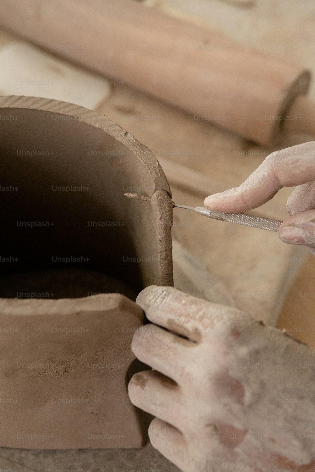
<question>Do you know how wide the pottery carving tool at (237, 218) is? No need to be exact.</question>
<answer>7 mm</answer>
